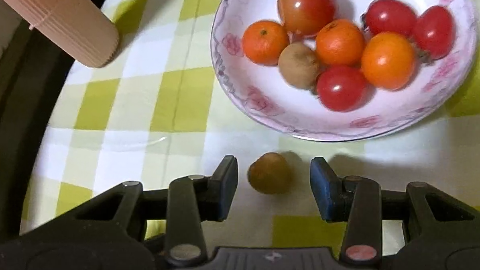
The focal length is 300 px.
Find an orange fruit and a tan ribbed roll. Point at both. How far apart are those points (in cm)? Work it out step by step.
Orange fruit: pixel (264, 40), depth ≈ 19.5 cm
Tan ribbed roll: pixel (97, 37), depth ≈ 26.2 cm
Offset in the image plane ≈ 17.4 cm
Depth offset = 26.2 − 19.5 = 6.7 cm
Total distance = √(offset in the image plane² + depth offset²) = √(17.4² + 6.7²) = 18.6 cm
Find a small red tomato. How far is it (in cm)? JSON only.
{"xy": [434, 31], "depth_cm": 15.4}
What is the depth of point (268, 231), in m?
0.171
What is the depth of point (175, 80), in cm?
24.6
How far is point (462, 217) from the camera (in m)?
0.064
